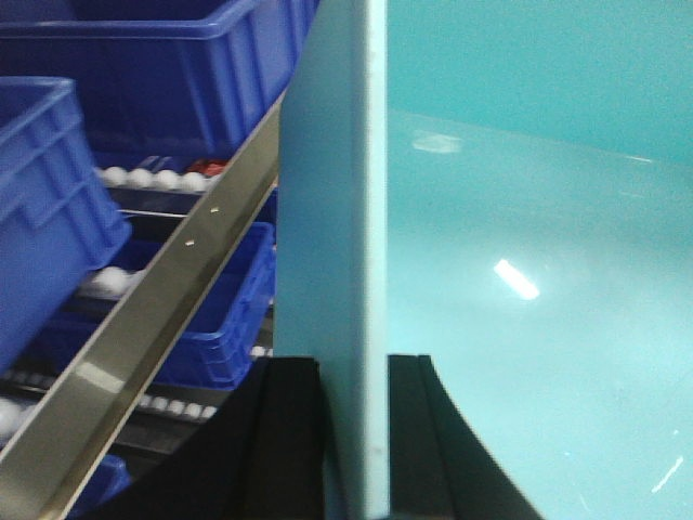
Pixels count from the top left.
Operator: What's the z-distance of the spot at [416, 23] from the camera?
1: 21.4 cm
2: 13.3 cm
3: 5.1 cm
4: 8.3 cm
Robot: 1
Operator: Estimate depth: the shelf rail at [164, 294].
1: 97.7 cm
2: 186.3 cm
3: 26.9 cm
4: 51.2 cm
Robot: 4
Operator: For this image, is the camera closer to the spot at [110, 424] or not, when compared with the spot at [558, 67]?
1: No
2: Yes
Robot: 1
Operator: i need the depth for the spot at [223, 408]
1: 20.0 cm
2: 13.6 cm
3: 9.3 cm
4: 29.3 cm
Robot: 3
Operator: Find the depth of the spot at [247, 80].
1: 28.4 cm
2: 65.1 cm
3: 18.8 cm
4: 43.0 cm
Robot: 2
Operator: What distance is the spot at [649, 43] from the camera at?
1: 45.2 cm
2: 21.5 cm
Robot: 2
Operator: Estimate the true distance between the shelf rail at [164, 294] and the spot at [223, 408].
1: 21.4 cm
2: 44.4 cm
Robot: 2
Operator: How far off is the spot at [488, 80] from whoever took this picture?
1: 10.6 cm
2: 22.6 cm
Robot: 2
